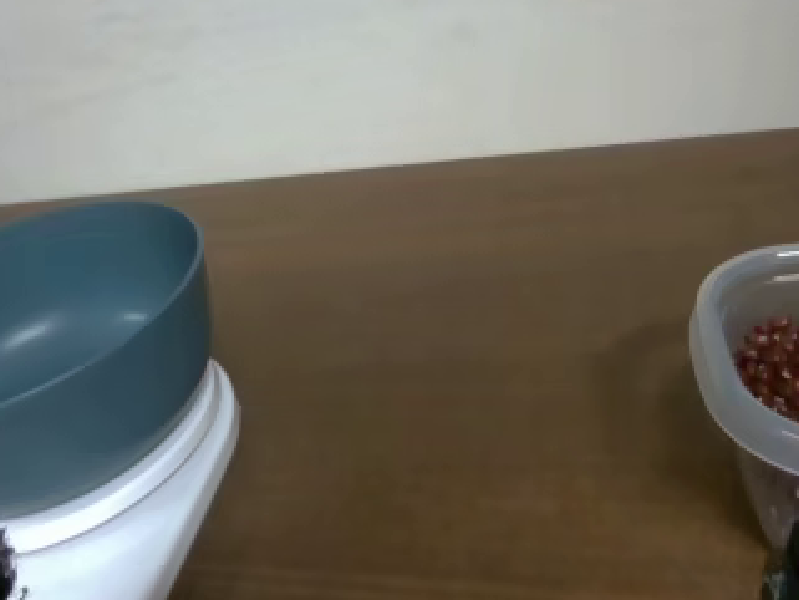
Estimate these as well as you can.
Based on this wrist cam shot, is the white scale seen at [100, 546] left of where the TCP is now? yep
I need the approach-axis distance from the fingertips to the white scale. Along where the gripper points, the separation between its tips and the white scale is 163 millimeters.
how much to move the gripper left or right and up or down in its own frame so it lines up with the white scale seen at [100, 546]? The alignment correction needed for the white scale seen at [100, 546] in the end effector's frame is 115 millimeters to the left and 160 millimeters down.
